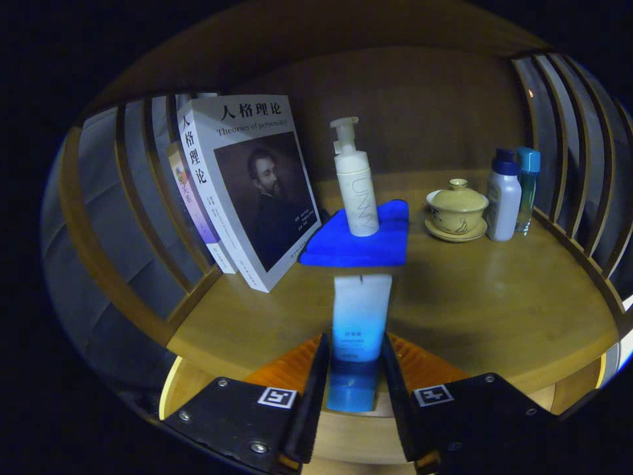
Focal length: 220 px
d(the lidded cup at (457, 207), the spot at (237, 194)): 25 centimeters.
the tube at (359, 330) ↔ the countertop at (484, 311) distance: 13 centimeters.
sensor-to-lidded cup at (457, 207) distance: 21 centimeters.
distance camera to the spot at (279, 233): 27 centimeters.
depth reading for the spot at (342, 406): 9 centimeters.
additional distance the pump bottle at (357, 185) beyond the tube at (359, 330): 13 centimeters.
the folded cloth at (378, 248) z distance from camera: 25 centimeters.
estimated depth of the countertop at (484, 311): 14 centimeters.
